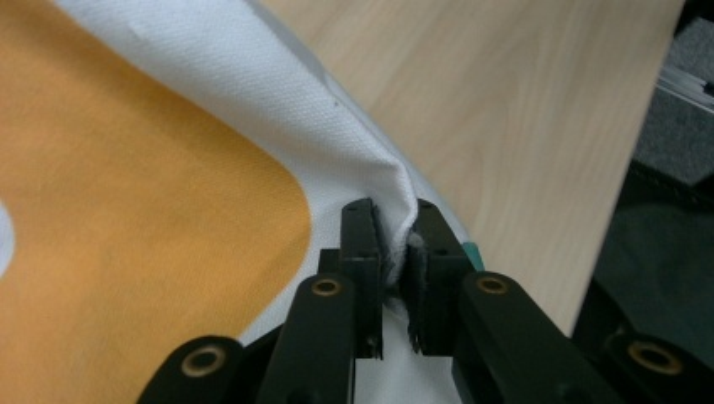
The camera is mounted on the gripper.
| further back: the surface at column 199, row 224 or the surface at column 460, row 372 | surface at column 199, row 224 |
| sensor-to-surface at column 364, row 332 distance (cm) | 7.6 |
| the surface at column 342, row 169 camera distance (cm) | 11.0 |
